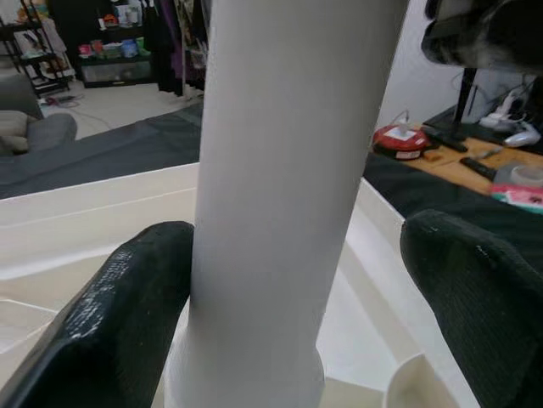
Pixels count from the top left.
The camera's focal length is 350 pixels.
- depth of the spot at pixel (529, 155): 39 in
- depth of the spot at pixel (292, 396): 4 in
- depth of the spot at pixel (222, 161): 3 in
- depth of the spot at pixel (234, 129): 3 in
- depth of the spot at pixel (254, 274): 3 in
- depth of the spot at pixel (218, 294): 3 in
